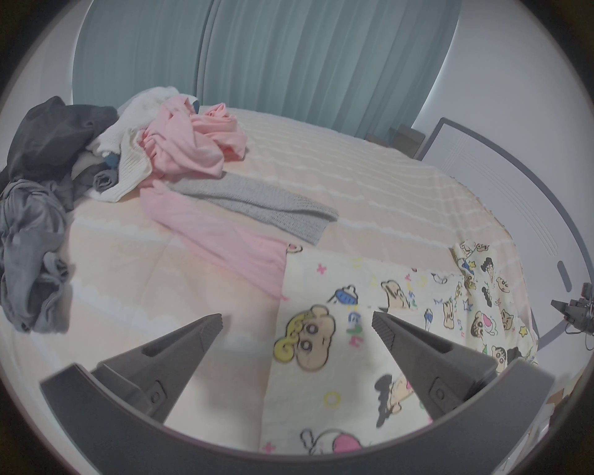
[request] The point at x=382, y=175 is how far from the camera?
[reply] 460 mm.
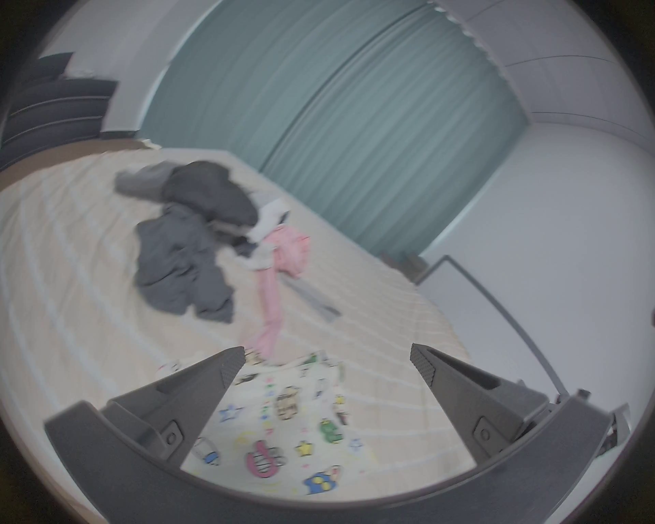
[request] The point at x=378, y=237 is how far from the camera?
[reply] 1650 mm.
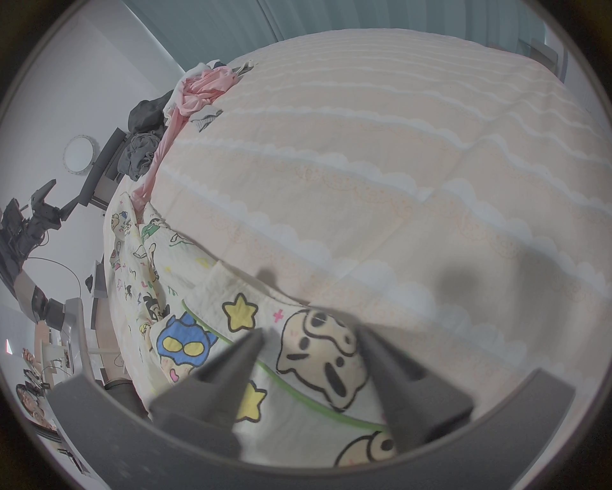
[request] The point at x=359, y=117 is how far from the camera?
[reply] 142 mm.
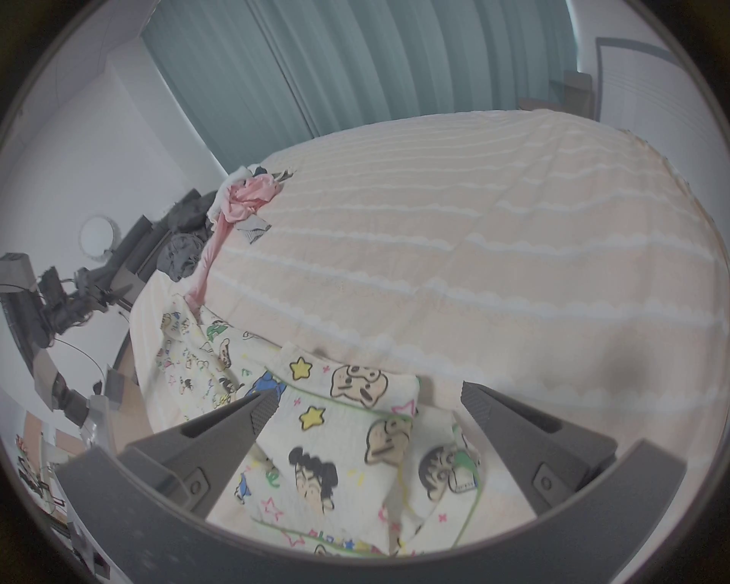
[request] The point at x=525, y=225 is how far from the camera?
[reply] 202 mm.
